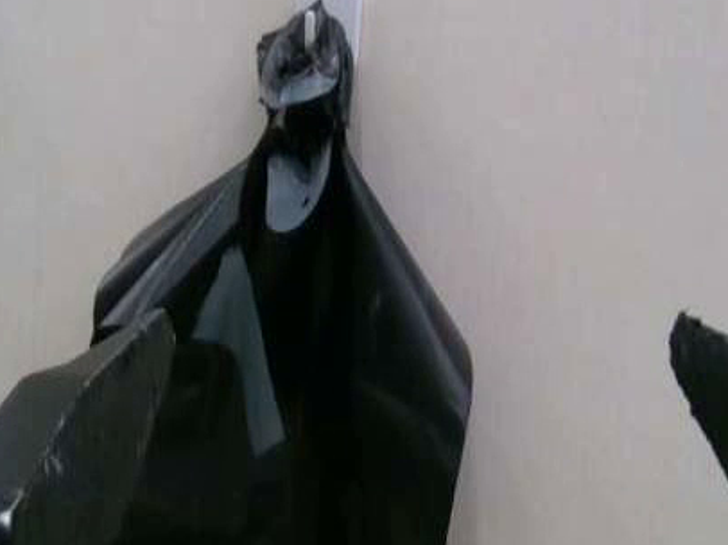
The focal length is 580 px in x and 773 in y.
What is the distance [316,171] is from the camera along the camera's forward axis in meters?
0.397

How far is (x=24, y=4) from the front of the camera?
0.502m

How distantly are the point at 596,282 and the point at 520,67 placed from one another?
121mm

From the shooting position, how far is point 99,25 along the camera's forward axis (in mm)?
485

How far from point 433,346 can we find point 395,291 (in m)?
0.037

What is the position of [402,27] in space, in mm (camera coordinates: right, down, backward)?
(27, -130, -424)

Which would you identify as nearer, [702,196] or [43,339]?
[702,196]

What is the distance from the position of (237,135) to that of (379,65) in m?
0.118

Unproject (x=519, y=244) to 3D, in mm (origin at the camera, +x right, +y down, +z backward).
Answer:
(107, -14, -409)

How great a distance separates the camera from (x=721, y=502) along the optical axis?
38.2 centimetres

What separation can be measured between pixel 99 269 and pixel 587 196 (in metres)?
0.391

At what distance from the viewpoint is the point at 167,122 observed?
0.473m

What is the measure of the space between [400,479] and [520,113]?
204 millimetres

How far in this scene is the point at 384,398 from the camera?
39.0 cm

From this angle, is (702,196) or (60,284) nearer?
(702,196)

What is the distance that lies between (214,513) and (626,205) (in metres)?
0.339

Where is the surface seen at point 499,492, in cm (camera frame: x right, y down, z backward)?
(9.8, 12.0, -42.0)

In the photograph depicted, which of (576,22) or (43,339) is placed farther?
(43,339)

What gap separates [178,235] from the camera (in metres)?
0.424

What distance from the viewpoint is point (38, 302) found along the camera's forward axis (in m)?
0.514

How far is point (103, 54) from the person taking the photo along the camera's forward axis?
19.13 inches
